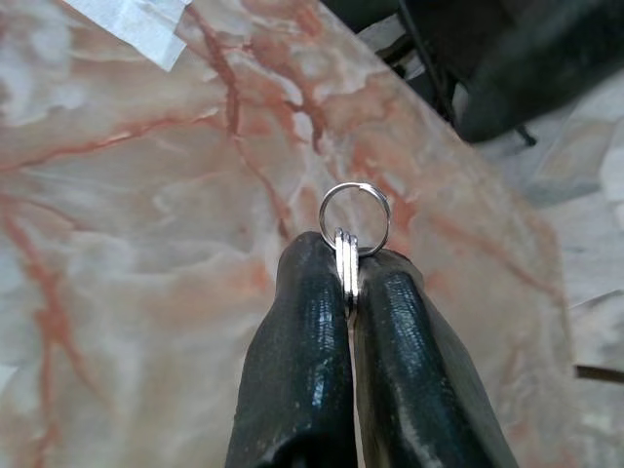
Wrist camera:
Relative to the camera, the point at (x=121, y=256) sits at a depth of 21.5 cm.
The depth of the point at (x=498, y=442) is 5.5 cm.
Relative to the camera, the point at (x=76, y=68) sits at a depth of 23.3 cm.
